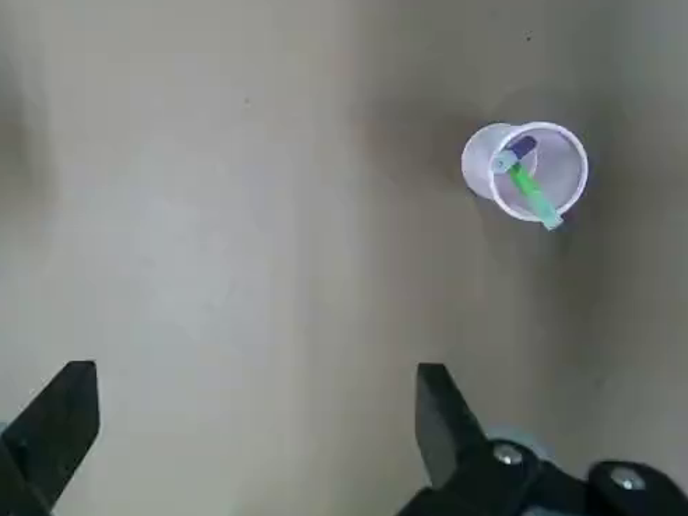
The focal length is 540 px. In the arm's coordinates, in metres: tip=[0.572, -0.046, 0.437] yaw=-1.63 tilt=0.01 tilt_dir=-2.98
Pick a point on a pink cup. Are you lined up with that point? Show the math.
Pink cup: pixel (525, 169)
Going straight down, the gripper lands at: (287, 184)
Error right in the picture ≈ 0.229 m
Error up in the picture ≈ 0.023 m
Picture right, in the arm's axes = (cos(yaw), sin(yaw)) = (cos(-1.63), sin(-1.63)) = (-0.059, -0.998)
Picture up, in the arm's axes = (-sin(yaw), cos(yaw)) = (0.998, -0.059)
Move = error right · picture right + error up · picture up = 0.229 · (-0.059, -0.998) + 0.023 · (0.998, -0.059) = (0.009, -0.230) m
Target = tip + move = (0.572, -0.046) + (0.009, -0.230) = (0.581, -0.276) m
Distance to move = √(0.009² + (-0.230)²) = 0.230 m
Lined up (within 0.02 m)? 0.230 ≥ 0.02, so no
